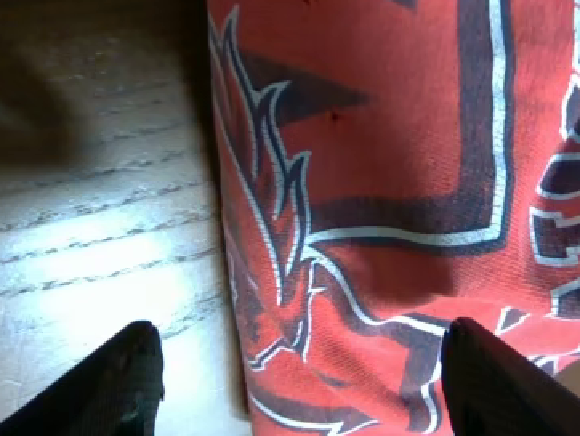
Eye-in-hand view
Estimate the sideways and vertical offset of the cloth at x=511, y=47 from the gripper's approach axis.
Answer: 4.1 cm to the right, then 4.8 cm up.
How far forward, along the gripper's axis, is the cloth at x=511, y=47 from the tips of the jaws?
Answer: Roughly 2.8 cm.
